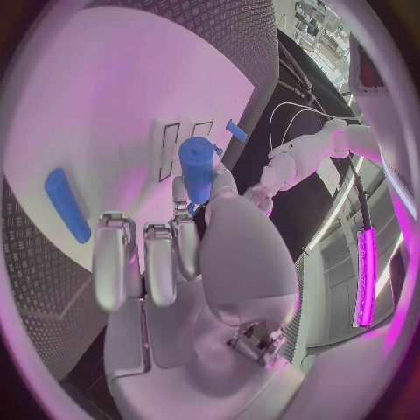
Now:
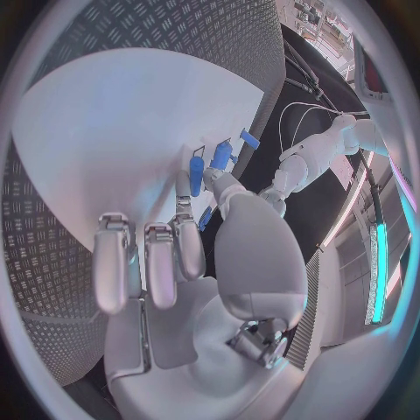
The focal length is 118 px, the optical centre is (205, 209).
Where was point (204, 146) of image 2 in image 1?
[179, 123]
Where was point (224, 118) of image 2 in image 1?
[207, 100]
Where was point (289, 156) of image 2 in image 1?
[277, 154]
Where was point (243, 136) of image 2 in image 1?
[230, 129]
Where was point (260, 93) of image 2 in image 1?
[250, 86]
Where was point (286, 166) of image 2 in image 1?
[274, 164]
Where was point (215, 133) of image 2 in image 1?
[196, 114]
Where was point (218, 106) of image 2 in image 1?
[199, 84]
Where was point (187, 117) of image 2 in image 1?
[160, 88]
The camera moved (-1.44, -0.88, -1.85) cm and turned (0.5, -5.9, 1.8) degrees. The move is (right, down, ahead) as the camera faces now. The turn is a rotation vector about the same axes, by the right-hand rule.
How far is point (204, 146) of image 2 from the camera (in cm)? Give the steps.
Match in image 1: (179, 123)
Lens distortion: too large to triangulate
Depth by eye ~ 12.1 cm
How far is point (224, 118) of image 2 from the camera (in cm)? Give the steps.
Match in image 1: (207, 100)
Lens distortion: too large to triangulate
Depth by eye ~ 14.6 cm
